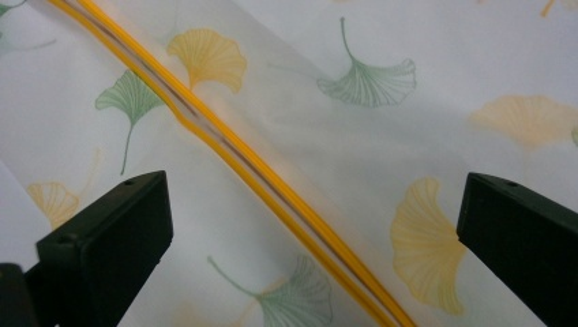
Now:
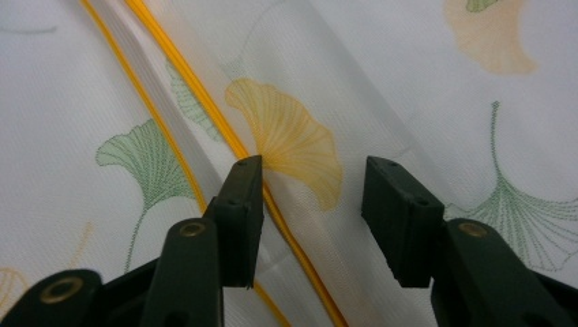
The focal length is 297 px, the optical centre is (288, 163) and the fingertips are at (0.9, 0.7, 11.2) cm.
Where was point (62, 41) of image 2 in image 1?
[61, 45]
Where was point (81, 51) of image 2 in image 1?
[75, 47]
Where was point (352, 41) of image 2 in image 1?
out of view
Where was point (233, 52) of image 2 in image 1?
[168, 27]
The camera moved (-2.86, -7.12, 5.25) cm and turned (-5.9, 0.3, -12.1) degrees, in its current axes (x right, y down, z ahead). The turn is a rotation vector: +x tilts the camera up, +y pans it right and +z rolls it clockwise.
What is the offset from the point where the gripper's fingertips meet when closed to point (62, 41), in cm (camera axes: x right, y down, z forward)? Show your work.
Match in image 1: (61, 45)
Lens distortion: small
With the camera's turn undone = (61, 45) rotated by (5.9, -0.3, 12.1) degrees = (80, -41)
Shift in y = -41 − 41 = -82 px
Pixels from centre = -41 − 163 = -204 px
Depth = (focal length × move down − pixels from centre × move ahead) / shift = (297 × (-7.12) − (-204) × 5.25) / (-82) = (-2114.64 − (-1071)) / (-82) = -1043.64 / (-82) = 12.7 cm
Right of the camera ≈ -9.8 cm
Down from the camera ≈ -5.3 cm
From the fingertips = (right, down, depth) − fingertips = (-9.8, -5.3, 12.7) − (0.9, 0.7, 11.2) = (-10.7, -6.0, 1.5) cm
Is that point where the fingertips would close? no
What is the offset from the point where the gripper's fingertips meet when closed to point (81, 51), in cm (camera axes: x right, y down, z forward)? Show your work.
Match in image 1: (75, 47)
Lens distortion: small
With the camera's turn undone = (75, 47) rotated by (5.9, -0.3, 12.1) degrees = (95, -36)
Shift in y = -36 − 51 = -87 px
Pixels from centre = -36 − 163 = -199 px
Depth = (focal length × move down − pixels from centre × move ahead) / shift = (297 × (-7.12) − (-199) × 5.25) / (-87) = (-2114.64 − (-1044.75)) / (-87) = -1069.89 / (-87) = 12.3 cm
Right of the camera = (x − centre x) × depth / focal length = (81 − 288) × 12.3 / 297 = -8.6 cm
Down from the camera = (y − centre y) × depth / focal length = (51 − 163) × 12.3 / 297 = -4.6 cm
From the fingertips = (right, down, depth) − fingertips = (-8.6, -4.6, 12.3) − (0.9, 0.7, 11.2) = (-9.5, -5.3, 1.1) cm
Is that point where the fingertips would close? no
